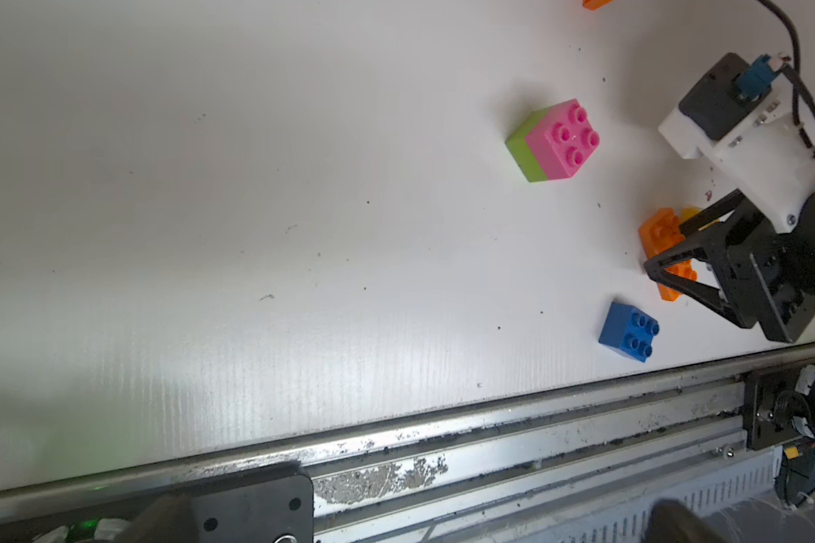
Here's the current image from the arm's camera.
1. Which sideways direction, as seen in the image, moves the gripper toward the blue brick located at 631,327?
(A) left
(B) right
B
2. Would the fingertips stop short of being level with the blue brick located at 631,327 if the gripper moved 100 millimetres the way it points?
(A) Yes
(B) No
A
